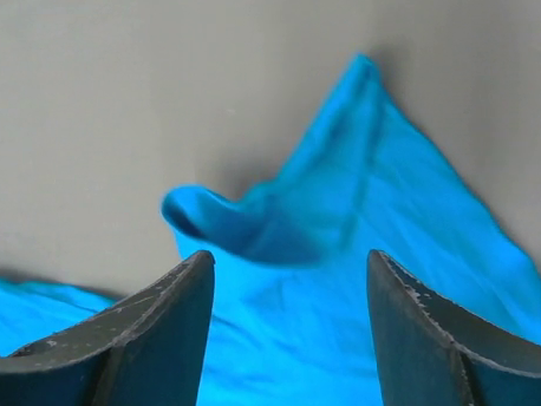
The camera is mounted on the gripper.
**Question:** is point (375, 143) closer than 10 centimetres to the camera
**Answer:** No

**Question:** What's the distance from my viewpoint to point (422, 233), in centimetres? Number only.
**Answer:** 21.1

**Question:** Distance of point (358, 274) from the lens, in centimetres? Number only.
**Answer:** 23.0

